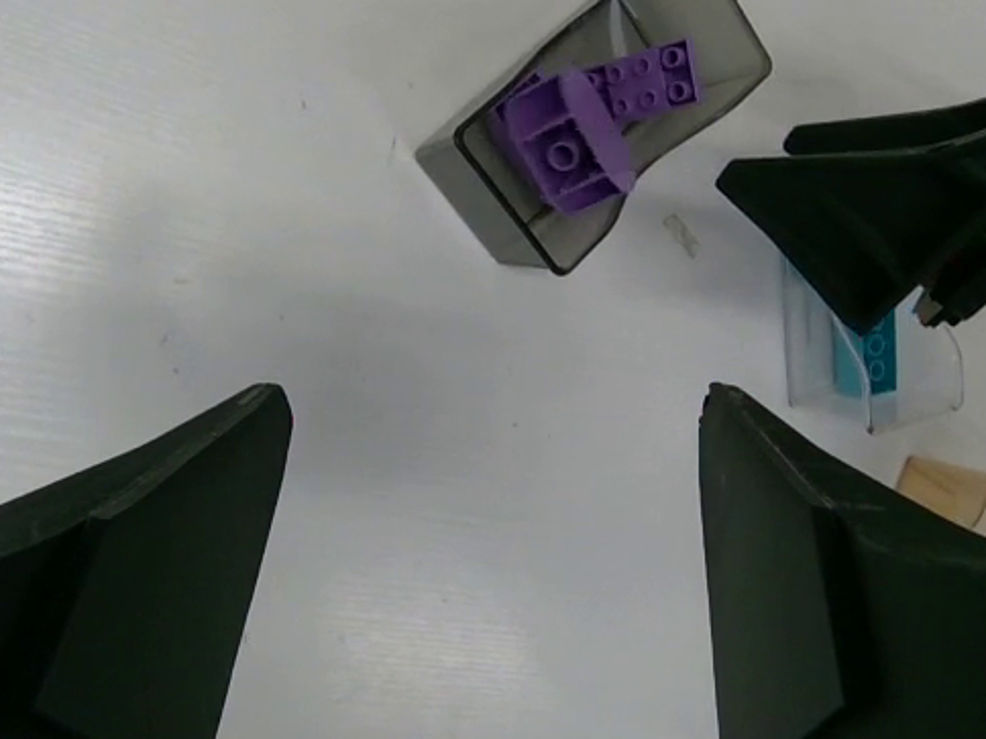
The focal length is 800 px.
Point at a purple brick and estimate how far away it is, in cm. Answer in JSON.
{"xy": [650, 84], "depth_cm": 40.6}
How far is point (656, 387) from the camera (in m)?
0.455
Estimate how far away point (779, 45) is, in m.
0.474
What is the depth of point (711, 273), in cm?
46.6
